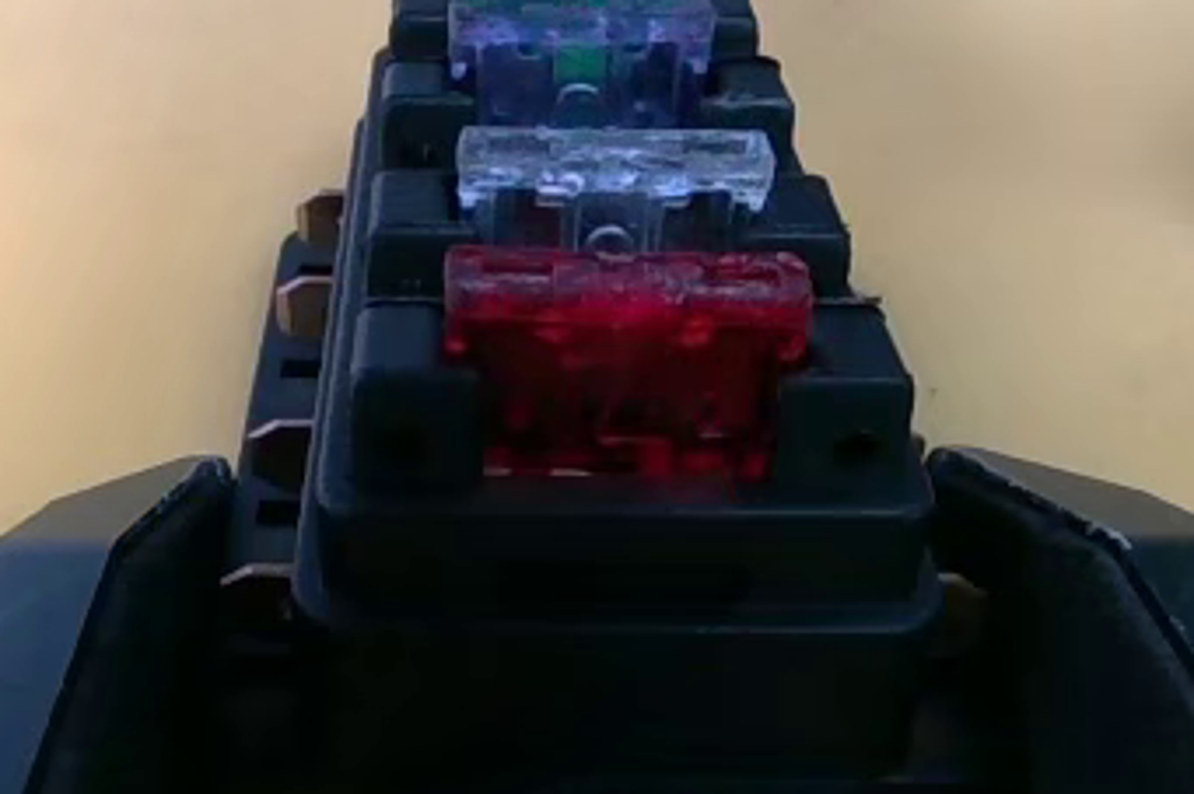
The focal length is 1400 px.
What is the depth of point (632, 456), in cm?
7.8
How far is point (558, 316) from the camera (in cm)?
7.5
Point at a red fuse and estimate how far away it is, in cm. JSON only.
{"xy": [625, 365], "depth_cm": 7.6}
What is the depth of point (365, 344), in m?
0.077
